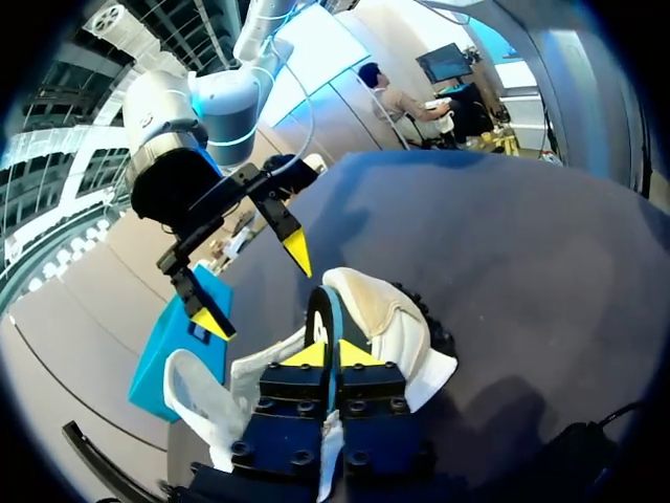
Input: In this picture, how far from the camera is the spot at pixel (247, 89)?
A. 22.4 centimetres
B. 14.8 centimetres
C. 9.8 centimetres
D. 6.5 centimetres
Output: A.
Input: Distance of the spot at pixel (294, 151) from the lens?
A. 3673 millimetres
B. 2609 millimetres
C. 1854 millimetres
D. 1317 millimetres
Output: C.
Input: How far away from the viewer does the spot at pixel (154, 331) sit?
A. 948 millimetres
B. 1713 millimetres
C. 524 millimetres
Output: C.
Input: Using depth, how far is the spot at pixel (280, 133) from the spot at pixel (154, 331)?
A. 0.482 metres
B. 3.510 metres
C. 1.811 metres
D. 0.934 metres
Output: C.
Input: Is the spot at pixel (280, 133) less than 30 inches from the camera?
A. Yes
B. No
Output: B.
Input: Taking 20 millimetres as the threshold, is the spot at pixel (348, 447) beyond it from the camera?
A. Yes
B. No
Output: A.
